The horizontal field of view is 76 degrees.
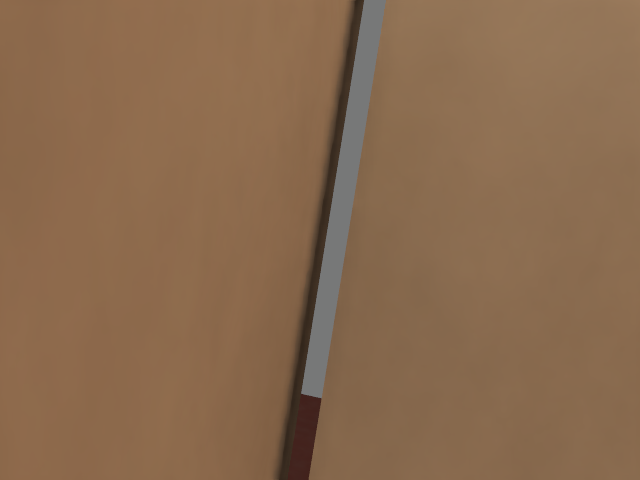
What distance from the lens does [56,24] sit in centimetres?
7.2

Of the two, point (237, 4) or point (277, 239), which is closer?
point (237, 4)

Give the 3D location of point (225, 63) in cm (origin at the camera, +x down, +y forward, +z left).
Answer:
(-6.0, 13.9, 3.2)

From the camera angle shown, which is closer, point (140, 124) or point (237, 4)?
point (140, 124)

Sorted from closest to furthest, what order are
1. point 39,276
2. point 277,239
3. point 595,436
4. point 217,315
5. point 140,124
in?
point 39,276, point 140,124, point 217,315, point 277,239, point 595,436

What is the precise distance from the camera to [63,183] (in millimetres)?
79

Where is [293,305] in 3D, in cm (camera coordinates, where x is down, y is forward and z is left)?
(5.2, 32.4, 2.1)

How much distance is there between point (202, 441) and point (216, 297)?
64 mm

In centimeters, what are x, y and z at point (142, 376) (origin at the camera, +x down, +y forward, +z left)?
(3.9, 11.9, 5.1)

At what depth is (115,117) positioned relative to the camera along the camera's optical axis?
0.090 meters

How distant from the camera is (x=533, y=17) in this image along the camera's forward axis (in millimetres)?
335

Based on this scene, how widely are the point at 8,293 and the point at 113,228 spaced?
0.028 meters

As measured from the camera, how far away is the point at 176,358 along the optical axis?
138 mm

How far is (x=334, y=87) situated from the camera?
34.7 cm

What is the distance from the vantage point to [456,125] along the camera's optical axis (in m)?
0.344

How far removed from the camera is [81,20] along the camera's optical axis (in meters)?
0.077

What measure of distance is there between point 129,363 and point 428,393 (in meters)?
0.292

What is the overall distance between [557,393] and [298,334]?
0.218 metres

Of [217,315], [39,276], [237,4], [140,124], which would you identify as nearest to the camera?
[39,276]

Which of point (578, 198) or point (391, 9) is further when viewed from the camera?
point (391, 9)

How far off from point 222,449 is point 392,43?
0.330 m

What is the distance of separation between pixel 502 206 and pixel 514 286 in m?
0.066

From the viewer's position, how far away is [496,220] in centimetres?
33.9
